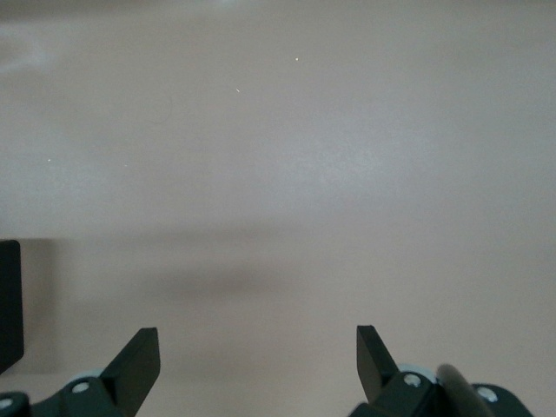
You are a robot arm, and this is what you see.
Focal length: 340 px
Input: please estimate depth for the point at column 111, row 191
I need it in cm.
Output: 60.0 centimetres
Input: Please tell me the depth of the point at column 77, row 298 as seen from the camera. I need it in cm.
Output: 61.2 centimetres
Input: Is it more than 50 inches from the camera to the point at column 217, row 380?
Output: no
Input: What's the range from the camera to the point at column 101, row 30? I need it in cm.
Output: 58.5 centimetres
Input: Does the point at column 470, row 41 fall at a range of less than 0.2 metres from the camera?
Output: no
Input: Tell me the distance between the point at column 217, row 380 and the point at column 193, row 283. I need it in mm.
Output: 184 millimetres
